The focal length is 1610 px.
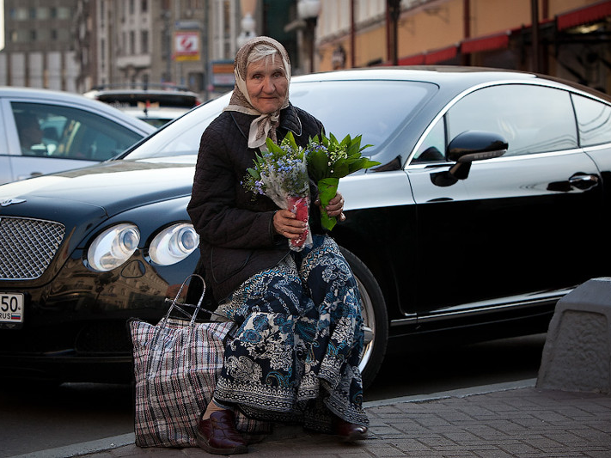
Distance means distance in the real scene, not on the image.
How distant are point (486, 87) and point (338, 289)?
10.2ft

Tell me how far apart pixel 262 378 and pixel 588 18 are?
20831 mm

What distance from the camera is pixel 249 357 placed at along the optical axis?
18.6 feet

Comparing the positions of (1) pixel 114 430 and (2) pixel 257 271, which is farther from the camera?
(1) pixel 114 430

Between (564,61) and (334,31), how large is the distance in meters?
29.2

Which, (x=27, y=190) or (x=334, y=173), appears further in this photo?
(x=27, y=190)

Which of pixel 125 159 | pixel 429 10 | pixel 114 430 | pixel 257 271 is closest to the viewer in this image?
pixel 257 271

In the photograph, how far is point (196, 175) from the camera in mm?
5986

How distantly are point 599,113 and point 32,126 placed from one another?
483 centimetres

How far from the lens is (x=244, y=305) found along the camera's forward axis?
581 cm

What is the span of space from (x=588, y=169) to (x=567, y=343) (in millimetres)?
1545

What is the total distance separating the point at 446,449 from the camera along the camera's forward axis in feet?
19.4

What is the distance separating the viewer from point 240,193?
19.6 ft

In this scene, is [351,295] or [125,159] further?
[125,159]

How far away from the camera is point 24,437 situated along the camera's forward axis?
22.7 feet

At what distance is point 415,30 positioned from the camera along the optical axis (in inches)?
1709

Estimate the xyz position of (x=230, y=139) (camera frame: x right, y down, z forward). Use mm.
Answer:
(-275, -328, 5922)

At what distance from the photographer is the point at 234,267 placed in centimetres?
588

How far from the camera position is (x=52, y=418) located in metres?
7.47

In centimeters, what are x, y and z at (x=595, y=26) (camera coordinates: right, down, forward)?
(508, -356, 2831)

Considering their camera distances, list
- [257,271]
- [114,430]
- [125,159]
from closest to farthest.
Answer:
[257,271] < [114,430] < [125,159]

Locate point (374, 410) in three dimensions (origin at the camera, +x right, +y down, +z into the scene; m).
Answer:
(0.29, 0.76, 6.79)

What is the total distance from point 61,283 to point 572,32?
23873mm
